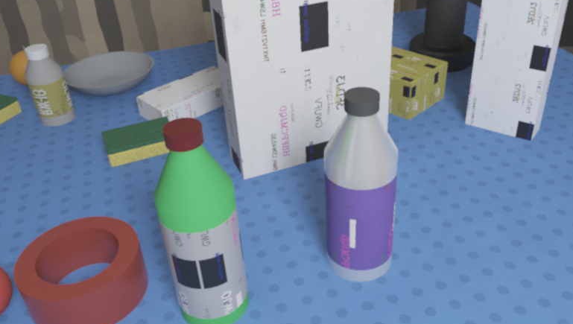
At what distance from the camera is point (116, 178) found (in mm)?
706

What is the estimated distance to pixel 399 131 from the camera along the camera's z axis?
76.2 centimetres

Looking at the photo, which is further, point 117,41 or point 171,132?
point 117,41

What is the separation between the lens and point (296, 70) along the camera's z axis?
0.635m

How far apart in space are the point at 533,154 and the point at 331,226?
1.101ft

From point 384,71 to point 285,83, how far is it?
0.132 meters

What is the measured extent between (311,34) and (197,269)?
0.304 meters

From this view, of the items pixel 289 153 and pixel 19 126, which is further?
pixel 19 126

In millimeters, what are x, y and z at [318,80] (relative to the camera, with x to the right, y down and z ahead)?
(38, -98, 653)

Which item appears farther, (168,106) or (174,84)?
(174,84)

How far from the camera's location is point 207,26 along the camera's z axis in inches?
52.28

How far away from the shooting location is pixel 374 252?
0.514m

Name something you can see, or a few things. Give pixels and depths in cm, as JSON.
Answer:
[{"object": "bowl", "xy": [109, 73], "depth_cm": 97.1}, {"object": "bottle", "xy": [200, 229], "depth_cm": 43.0}, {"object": "box", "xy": [515, 56], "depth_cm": 68.0}]

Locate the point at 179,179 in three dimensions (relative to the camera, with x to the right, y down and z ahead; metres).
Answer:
(-0.081, 0.014, 0.418)

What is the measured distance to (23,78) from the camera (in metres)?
0.926

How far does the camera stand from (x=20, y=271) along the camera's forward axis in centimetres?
50.3

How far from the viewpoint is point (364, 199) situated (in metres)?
0.477

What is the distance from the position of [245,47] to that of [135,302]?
0.940ft
